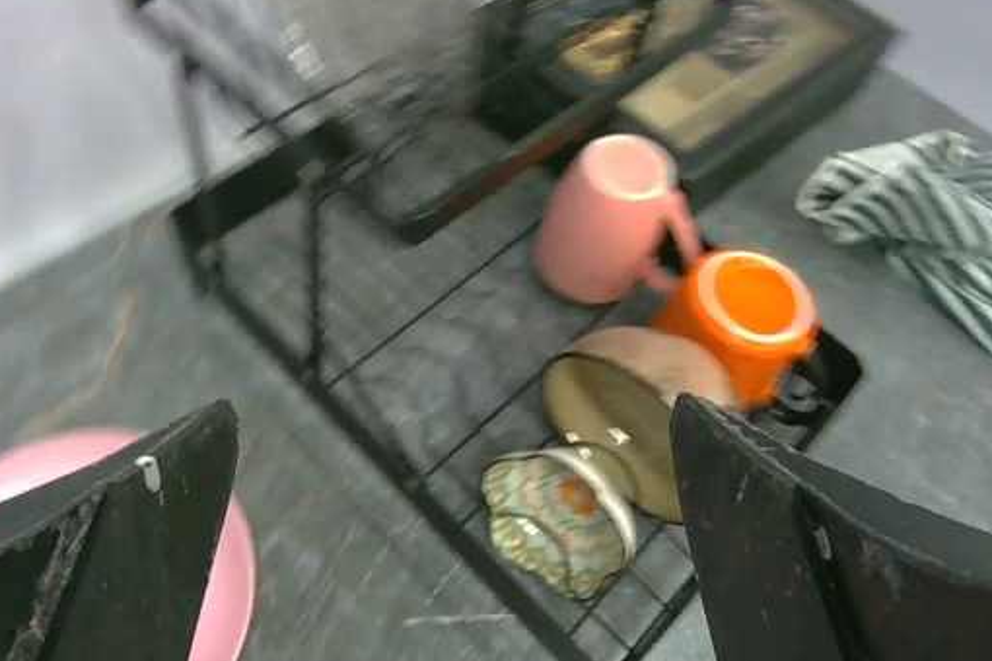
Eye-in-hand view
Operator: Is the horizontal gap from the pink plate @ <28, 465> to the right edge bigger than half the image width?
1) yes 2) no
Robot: 1
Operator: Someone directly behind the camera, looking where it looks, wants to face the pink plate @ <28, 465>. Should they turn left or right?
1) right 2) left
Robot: 2
